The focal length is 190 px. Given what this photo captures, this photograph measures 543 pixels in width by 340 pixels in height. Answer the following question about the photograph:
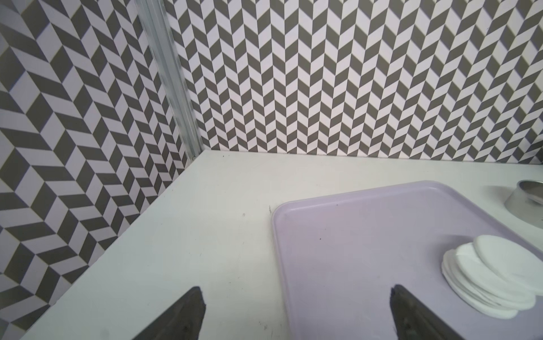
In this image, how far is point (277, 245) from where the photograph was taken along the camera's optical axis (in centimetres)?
26.4

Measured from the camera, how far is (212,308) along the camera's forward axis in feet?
0.686

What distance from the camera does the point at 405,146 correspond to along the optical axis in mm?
479

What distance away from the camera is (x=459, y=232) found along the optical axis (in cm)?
27.9

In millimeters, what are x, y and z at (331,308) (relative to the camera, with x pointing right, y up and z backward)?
(52, -129, -201)

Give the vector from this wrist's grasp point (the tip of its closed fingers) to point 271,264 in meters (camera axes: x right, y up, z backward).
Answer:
(-0.013, -0.055, -0.152)

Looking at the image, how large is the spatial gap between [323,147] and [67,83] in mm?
472

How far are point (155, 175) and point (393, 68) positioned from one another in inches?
22.11

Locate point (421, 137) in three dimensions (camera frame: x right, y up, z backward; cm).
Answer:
(34.0, 9.2, -46.3)

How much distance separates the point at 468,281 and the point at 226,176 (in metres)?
0.393

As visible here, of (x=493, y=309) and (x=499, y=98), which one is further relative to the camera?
(x=499, y=98)

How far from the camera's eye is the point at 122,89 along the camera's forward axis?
340mm

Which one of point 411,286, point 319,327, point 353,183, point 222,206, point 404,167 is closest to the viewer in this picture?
point 319,327

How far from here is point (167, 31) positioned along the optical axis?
15.13 inches

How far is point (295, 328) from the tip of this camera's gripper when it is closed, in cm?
12.9

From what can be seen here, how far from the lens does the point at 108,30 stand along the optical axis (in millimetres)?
308

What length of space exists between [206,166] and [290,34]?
31.5 cm

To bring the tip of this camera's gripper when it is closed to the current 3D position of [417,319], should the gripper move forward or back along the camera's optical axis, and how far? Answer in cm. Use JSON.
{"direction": "back", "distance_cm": 2.5}

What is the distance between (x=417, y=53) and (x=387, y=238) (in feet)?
1.161

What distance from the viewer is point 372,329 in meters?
0.188

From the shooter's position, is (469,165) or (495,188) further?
(469,165)

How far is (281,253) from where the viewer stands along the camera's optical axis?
25.7cm

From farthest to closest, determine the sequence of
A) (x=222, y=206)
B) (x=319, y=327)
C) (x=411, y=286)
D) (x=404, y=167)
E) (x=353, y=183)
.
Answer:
(x=404, y=167), (x=353, y=183), (x=222, y=206), (x=411, y=286), (x=319, y=327)

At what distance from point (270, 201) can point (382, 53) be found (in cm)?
35.9

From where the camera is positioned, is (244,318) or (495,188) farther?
(495,188)

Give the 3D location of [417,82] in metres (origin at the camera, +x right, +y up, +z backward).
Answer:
(0.289, 0.191, -0.408)

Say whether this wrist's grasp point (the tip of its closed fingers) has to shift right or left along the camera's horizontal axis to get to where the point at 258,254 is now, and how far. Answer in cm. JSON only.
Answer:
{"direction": "left", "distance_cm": 3.2}
